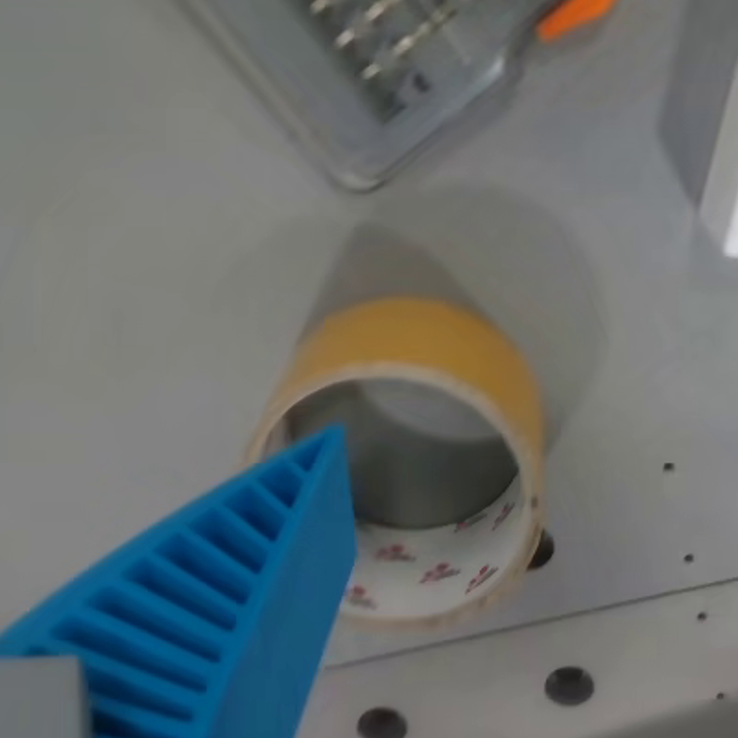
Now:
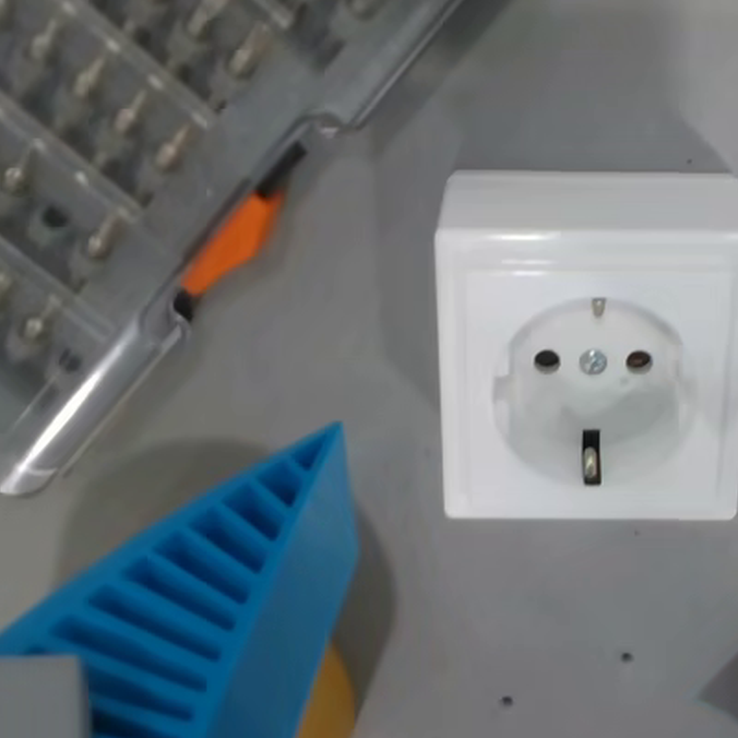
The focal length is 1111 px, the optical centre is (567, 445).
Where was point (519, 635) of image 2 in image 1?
[695, 408]
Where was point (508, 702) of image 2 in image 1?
[670, 468]
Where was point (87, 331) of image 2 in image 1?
[448, 58]
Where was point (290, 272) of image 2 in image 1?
[602, 45]
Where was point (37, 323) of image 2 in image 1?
[409, 42]
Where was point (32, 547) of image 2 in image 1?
[313, 257]
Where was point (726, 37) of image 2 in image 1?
out of view
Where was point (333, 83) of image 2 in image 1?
out of view
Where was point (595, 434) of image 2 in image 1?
out of view
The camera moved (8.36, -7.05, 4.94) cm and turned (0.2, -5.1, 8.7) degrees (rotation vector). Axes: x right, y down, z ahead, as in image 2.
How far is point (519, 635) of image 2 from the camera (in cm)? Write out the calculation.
Match in image 1: (695, 408)
Lens distortion: small
Without the rotation = (695, 408) rotated by (-0.2, 5.1, -8.7) degrees = (789, 385)
Parallax in x = 789 − 519 = 270 px
Pixels from centre = 789 − 567 = 222 px
Depth = (focal length × move right − pixels from centre × move ahead) / parallax = (1111 × 8.36 − 222 × 4.94) / 270 = (9287.96 − 1096.68) / 270 = 8191.28 / 270 = 30.3 cm
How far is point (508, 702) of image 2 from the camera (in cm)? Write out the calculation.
Match in image 1: (670, 468)
Lens distortion: small
Without the rotation = (670, 468) rotated by (-0.2, 5.1, -8.7) degrees = (773, 449)
Parallax in x = 773 − 508 = 265 px
Pixels from centre = 773 − 567 = 206 px
Depth = (focal length × move right − pixels from centre × move ahead) / parallax = (1111 × 8.36 − 206 × 4.94) / 265 = (9287.96 − 1017.64) / 265 = 8270.32 / 265 = 31.2 cm
